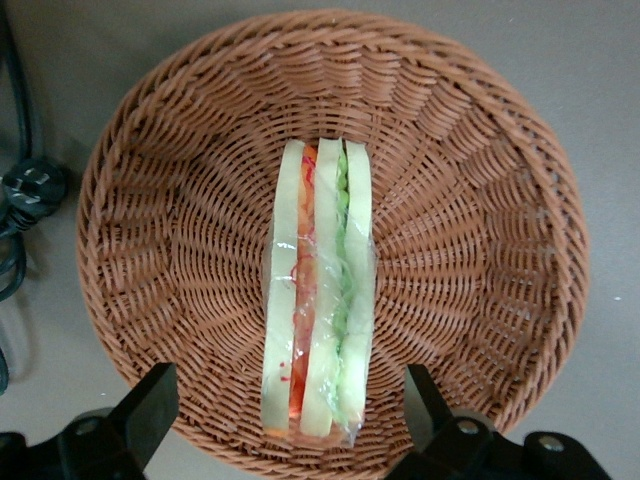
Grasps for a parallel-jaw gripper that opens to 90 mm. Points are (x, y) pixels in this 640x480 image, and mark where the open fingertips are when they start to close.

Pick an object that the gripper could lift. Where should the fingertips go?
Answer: [[257, 367], [384, 359]]

